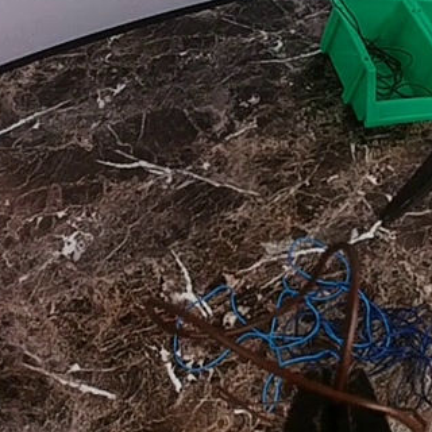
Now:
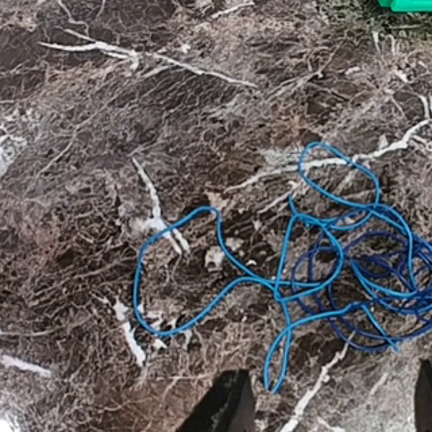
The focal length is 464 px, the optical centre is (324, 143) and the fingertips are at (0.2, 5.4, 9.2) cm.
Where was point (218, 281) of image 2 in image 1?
[232, 335]
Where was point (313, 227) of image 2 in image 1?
[300, 298]
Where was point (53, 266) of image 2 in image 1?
[117, 324]
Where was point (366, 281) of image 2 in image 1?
[336, 336]
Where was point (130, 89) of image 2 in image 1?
[167, 198]
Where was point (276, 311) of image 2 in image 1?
[272, 356]
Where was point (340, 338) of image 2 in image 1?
[318, 375]
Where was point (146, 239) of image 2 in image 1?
[182, 307]
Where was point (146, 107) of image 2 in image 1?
[179, 212]
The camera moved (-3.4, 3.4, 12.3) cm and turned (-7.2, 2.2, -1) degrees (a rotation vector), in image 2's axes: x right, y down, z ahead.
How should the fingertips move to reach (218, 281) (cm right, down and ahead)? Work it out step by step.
Same point in image 1: (232, 335)
Lens distortion: too large to triangulate
Depth ≈ 26.4 cm
Right of the camera ≈ -6.4 cm
Down from the camera ≈ 8.2 cm
Offset = (right, down, depth) − fingertips = (-6.4, 8.2, 26.4) − (0.2, 5.4, 9.2) = (-6.6, 2.8, 17.2) cm
Between the fingers? no
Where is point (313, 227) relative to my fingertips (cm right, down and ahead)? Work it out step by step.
Same point in image 1: (300, 298)
Lens distortion: too large to triangulate
Depth ≈ 30.2 cm
Right of the camera = (x − centre x) × depth ÷ focal length = (313 − 324) × 30.2 ÷ 464 = -0.7 cm
Down from the camera = (y − centre y) × depth ÷ focal length = (227 − 143) × 30.2 ÷ 464 = 5.5 cm
Offset = (right, down, depth) − fingertips = (-0.7, 5.5, 30.2) − (0.2, 5.4, 9.2) = (-0.9, 0.1, 21.0) cm
Between the fingers? no
